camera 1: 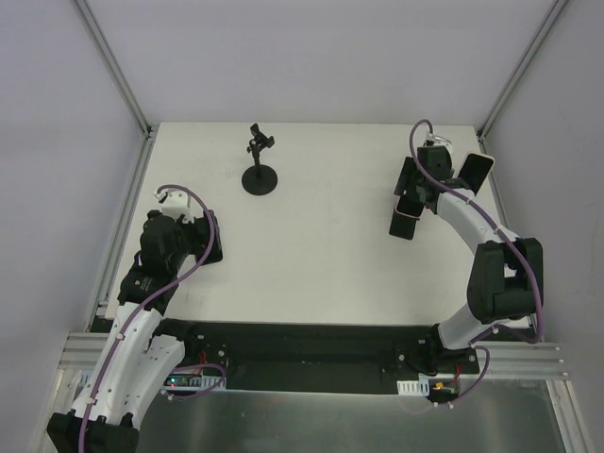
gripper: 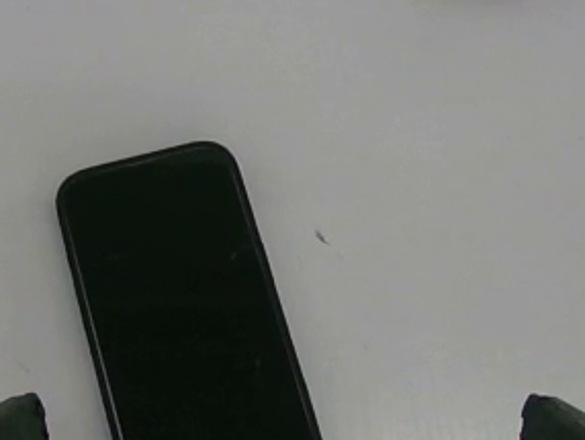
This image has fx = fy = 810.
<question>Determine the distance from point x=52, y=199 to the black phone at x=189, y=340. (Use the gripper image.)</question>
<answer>Approx. 8.5 cm</answer>
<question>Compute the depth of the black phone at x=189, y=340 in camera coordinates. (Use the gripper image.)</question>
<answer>Approx. 30.7 cm</answer>
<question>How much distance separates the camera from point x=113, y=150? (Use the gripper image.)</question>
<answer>Approx. 34.4 cm</answer>
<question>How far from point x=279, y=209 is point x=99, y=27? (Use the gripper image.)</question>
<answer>Approx. 11.5 cm</answer>
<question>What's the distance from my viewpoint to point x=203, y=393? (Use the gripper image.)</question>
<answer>Approx. 30.0 cm</answer>
